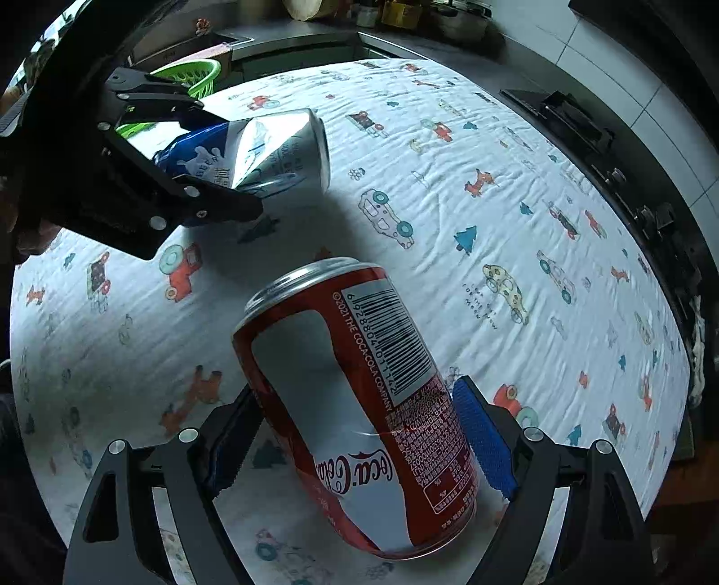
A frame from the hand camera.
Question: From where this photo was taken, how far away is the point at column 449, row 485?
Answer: Somewhere near 7.0cm.

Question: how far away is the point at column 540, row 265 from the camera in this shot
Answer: 19.7cm or so.

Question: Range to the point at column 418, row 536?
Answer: Close to 6.4cm.

